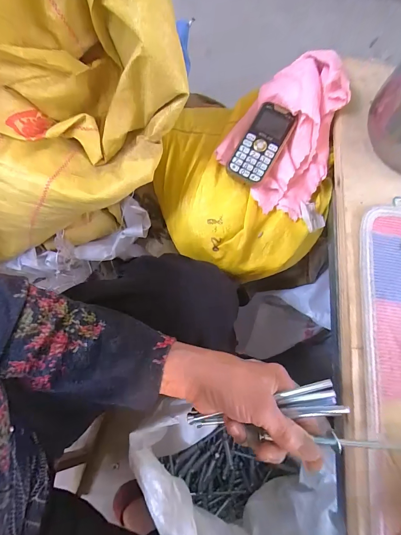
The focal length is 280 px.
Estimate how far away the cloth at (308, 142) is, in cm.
41.5
